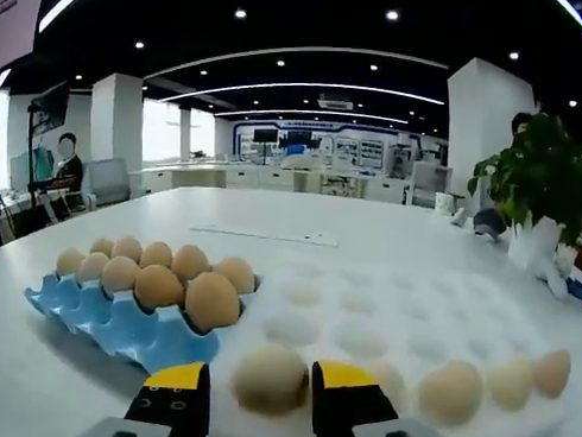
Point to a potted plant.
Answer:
(542, 184)

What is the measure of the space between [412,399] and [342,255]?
0.303 metres

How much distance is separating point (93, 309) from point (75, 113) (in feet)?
18.284

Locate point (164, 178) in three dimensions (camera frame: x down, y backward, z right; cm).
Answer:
(-57.0, -301.5, -166.0)

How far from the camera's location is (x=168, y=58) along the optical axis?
3393 mm

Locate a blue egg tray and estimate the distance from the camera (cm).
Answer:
[114,323], 14.5 cm

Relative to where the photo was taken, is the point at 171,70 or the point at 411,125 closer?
the point at 171,70

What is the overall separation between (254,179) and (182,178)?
1144 millimetres

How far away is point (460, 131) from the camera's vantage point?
112.72 inches

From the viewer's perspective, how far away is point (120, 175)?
212.1cm

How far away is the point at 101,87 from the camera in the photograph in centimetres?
307.4

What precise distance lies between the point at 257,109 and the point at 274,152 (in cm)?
134.8

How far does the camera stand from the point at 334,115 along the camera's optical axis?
20.297 ft

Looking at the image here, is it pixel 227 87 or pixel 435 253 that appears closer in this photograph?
pixel 435 253

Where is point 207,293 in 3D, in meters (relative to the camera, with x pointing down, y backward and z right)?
(0.054, -0.168, -0.060)

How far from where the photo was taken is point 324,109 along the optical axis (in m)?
6.043

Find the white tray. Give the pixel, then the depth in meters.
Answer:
(375, 297), 0.216 meters

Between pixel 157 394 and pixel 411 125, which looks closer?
pixel 157 394

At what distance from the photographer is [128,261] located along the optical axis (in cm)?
18.7

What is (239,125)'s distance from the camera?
249.16 inches
